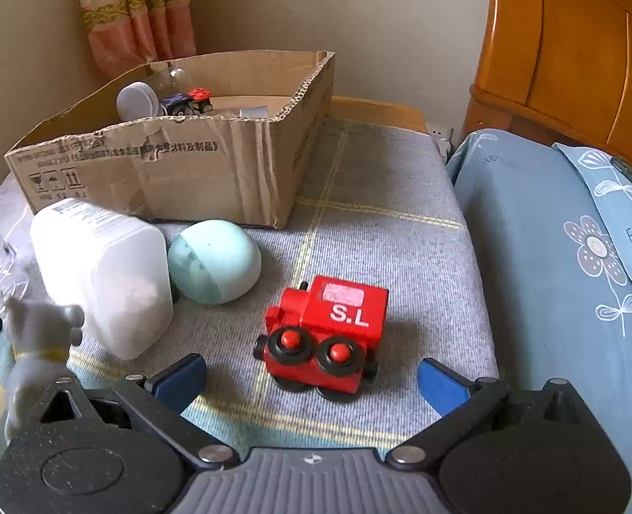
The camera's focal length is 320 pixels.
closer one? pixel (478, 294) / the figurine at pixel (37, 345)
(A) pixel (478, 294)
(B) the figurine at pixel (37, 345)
B
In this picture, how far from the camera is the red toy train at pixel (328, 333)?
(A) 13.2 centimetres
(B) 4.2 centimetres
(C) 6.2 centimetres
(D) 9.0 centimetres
A
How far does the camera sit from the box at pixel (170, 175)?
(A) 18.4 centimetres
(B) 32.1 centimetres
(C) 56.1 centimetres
A
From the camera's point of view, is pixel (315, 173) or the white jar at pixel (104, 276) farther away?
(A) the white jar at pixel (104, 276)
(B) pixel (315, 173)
B
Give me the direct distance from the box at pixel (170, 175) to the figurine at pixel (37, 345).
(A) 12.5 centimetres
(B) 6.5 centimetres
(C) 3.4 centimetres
A
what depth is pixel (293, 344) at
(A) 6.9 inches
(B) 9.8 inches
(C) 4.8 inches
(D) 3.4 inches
C
